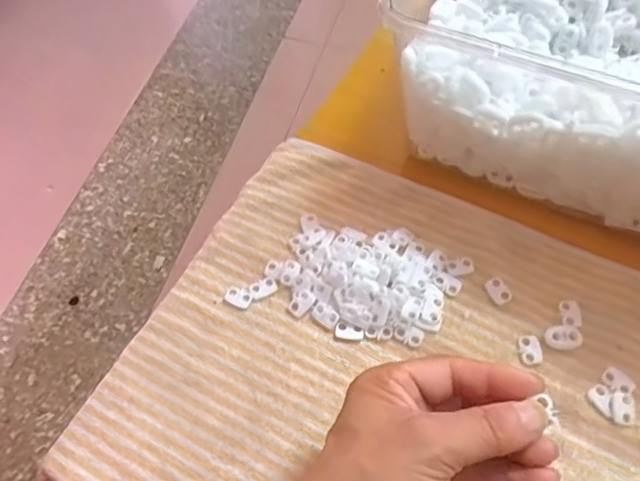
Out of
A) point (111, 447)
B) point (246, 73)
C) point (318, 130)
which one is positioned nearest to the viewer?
point (111, 447)

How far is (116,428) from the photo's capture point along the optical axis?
1.087 ft

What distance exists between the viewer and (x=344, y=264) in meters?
0.367

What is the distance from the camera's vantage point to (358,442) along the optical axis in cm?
23.5

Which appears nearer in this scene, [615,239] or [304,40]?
[615,239]

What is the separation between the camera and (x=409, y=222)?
0.388m

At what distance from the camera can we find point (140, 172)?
107.9 centimetres

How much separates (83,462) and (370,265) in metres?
0.214

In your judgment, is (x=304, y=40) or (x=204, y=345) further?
(x=304, y=40)

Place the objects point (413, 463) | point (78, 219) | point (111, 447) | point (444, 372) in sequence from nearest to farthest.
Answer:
point (413, 463) < point (444, 372) < point (111, 447) < point (78, 219)

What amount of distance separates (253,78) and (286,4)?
261mm

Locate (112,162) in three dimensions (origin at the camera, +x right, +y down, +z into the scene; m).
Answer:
(-0.417, -0.157, 1.086)

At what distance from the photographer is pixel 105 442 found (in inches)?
12.94

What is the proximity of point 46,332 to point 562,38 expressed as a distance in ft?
2.863

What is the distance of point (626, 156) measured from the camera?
305 mm

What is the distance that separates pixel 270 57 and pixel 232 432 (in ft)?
3.460

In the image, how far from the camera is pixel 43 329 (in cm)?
91.1

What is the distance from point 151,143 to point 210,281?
2.697 feet

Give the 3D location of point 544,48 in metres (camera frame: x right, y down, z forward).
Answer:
(0.149, -0.127, 0.358)

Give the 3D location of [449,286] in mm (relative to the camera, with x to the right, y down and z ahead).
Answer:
(87, 31, 363)

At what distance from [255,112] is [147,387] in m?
0.881

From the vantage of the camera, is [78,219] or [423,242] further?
[78,219]

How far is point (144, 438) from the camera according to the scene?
0.328 meters
